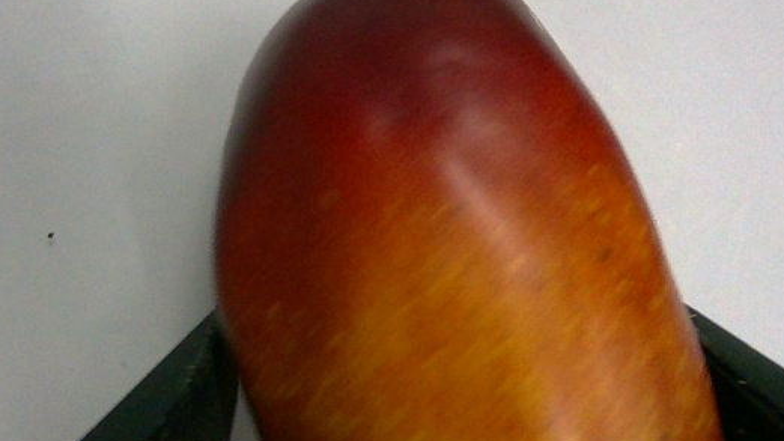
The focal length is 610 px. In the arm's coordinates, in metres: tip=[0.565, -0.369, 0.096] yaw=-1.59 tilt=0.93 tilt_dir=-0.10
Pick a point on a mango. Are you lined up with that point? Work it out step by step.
Mango: at (449, 282)
Going straight down, the gripper lands at: (440, 311)
Gap right in the picture ~ -0.006 m
Gap up in the picture ~ -0.004 m
Picture right, in the arm's axes = (cos(yaw), sin(yaw)) = (cos(-1.59), sin(-1.59)) = (-0.019, -1.000)
Picture up, in the arm's axes = (-sin(yaw), cos(yaw)) = (1.000, -0.019)
Move = gap right * picture right + gap up * picture up = -0.006 * (-0.019, -1.000) + (-0.004) * (1.000, -0.019) = (-0.004, 0.006) m
Target = tip + move = (0.565, -0.369) + (-0.004, 0.006) = (0.561, -0.363) m
Length of the move = sqrt((-0.004)**2 + 0.006**2) = 0.007 m
Lined up (within 0.02 m)? 0.007 < 0.02, so yes
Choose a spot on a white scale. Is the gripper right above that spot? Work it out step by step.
White scale: at (59, 27)
Going straight down, the gripper lands at: (440, 311)
Gap right in the picture ~ -0.073 m
Gap up in the picture ~ 0.058 m
Picture right, in the arm's axes = (cos(yaw), sin(yaw)) = (cos(-1.59), sin(-1.59)) = (-0.019, -1.000)
Picture up, in the arm's axes = (-sin(yaw), cos(yaw)) = (1.000, -0.019)
Move = gap right * picture right + gap up * picture up = -0.073 * (-0.019, -1.000) + 0.058 * (1.000, -0.019) = (0.059, 0.072) m
Target = tip + move = (0.565, -0.369) + (0.059, 0.072) = (0.624, -0.297) m
Length of the move = sqrt(0.059**2 + 0.072**2) = 0.093 m
Lined up (within 0.02 m)? 0.093 >= 0.02, so no
